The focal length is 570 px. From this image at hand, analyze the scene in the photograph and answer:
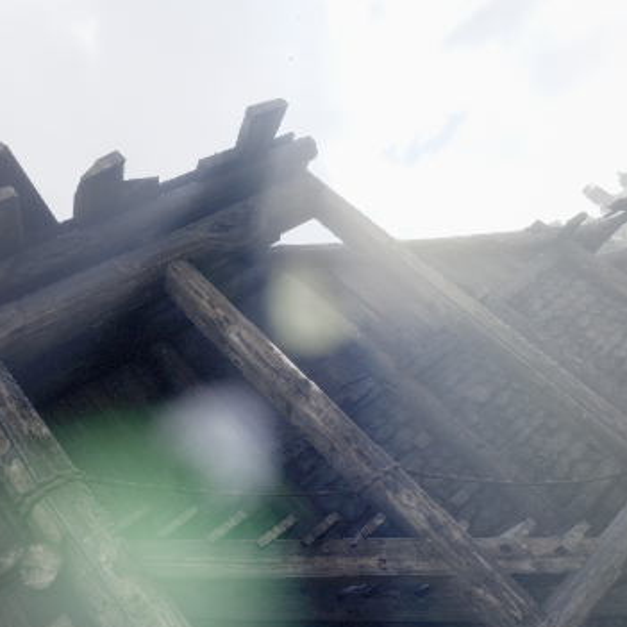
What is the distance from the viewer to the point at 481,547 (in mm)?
4803

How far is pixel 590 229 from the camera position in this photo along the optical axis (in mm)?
11326

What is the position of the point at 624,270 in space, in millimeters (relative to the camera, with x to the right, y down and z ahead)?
(7158, -913, 14012)

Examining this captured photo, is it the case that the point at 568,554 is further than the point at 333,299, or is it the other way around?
the point at 333,299

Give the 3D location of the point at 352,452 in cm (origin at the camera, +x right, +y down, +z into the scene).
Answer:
(34, 126, 506)

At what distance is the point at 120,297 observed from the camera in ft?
18.7

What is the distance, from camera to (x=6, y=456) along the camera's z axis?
4.41 metres

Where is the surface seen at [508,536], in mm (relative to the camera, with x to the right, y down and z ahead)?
(1678, 1952, 4930)

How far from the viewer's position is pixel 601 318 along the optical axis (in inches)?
396

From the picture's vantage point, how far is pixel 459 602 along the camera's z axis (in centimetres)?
638

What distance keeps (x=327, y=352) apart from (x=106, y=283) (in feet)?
12.4

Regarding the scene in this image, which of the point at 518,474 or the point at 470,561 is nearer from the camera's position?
the point at 470,561

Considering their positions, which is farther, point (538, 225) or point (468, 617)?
point (538, 225)

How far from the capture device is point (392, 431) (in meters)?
7.88

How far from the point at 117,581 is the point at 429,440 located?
16.1ft

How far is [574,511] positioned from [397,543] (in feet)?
12.5

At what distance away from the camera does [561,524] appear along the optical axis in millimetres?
7403

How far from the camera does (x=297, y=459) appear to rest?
731cm

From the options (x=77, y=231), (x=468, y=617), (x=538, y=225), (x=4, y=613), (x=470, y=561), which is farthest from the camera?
(x=538, y=225)

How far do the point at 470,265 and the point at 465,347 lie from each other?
1869mm

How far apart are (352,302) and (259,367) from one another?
400cm

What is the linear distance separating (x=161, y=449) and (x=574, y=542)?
4.66 meters

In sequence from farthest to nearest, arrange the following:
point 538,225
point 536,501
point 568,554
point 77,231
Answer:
1. point 538,225
2. point 536,501
3. point 77,231
4. point 568,554
